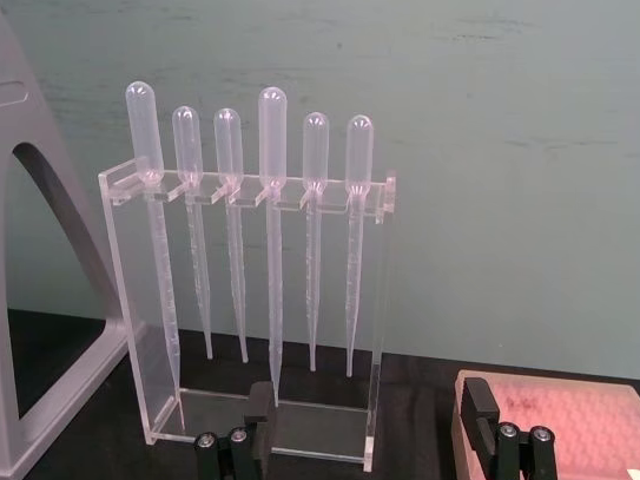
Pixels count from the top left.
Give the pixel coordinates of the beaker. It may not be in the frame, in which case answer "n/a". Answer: n/a
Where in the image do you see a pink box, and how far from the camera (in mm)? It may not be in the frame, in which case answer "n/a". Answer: <571, 446>, 253mm
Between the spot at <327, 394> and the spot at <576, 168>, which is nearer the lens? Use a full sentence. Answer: Comparing the spot at <576, 168> with the spot at <327, 394>, the nearer to the camera is the spot at <327, 394>.
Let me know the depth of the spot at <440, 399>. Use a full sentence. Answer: Relative to the camera, the spot at <440, 399> sits at a depth of 356mm.
